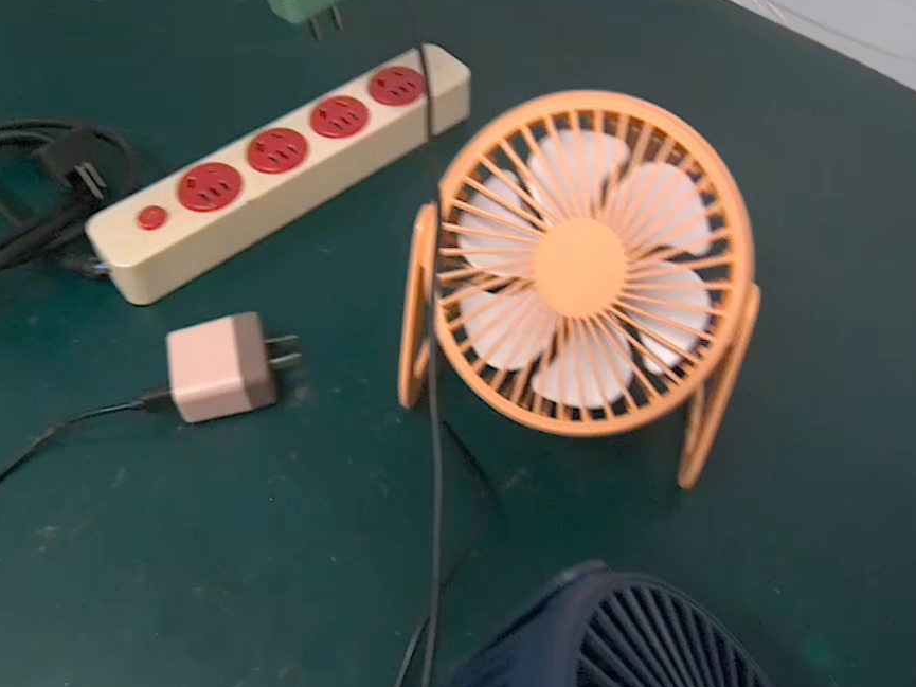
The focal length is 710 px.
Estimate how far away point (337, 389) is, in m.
0.370
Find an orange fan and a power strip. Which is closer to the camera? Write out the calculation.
Orange fan: at (584, 257), depth ≈ 30.2 cm
Power strip: at (181, 226), depth ≈ 39.4 cm
Compare the depths: 30.2 < 39.4
Answer: orange fan
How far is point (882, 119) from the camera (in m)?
0.508
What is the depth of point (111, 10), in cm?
57.4
